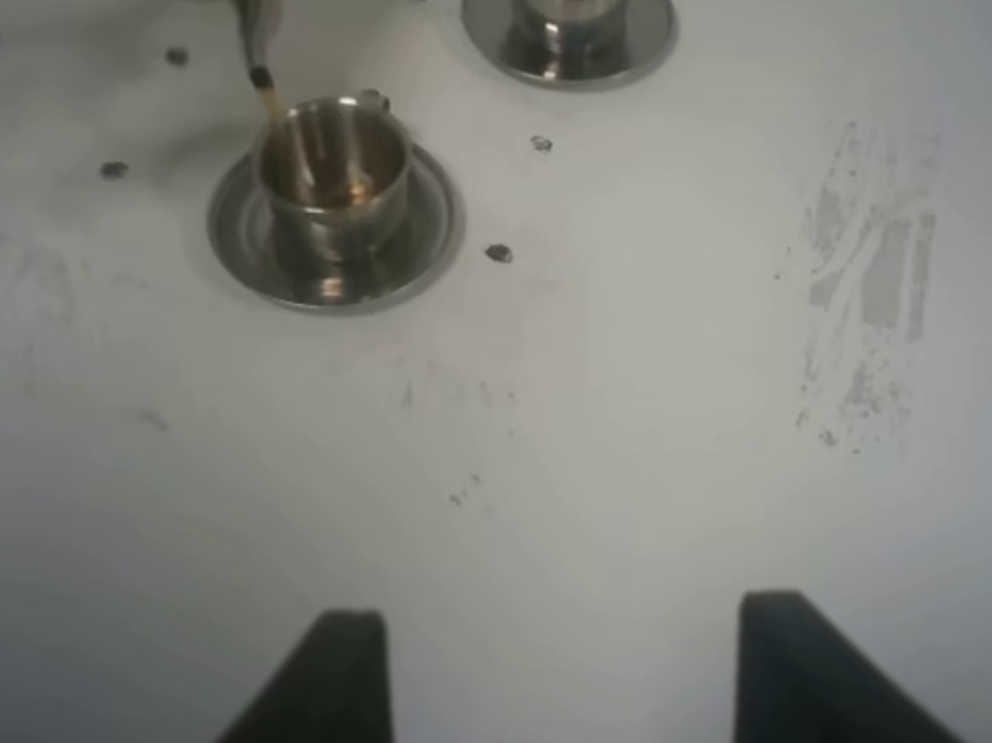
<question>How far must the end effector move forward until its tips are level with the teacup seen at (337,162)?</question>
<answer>Around 0.370 metres forward.</answer>
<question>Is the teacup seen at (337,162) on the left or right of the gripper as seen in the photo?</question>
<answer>For the teacup seen at (337,162), it's left.</answer>
